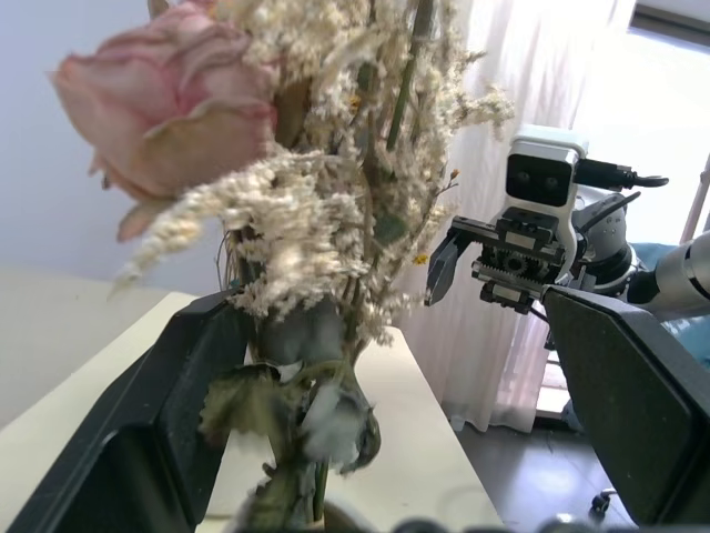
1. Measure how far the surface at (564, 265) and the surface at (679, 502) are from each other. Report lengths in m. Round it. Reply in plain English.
Measured point to point, the surface at (564, 265) and the surface at (679, 502) are 0.25m apart.
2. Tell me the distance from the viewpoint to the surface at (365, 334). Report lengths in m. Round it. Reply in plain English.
Judging by eye, the surface at (365, 334) is 0.10m from the camera.
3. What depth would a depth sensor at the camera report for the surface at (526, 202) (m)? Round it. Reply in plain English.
In this image, the depth of the surface at (526, 202) is roughly 0.29m.
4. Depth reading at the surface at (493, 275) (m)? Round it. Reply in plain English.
The surface at (493, 275) is at a depth of 0.31m.
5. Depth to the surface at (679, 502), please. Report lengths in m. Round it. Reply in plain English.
The surface at (679, 502) has a depth from the camera of 0.06m.
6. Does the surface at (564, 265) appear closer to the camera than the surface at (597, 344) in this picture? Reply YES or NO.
NO
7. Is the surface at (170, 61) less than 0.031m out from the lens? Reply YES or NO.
NO
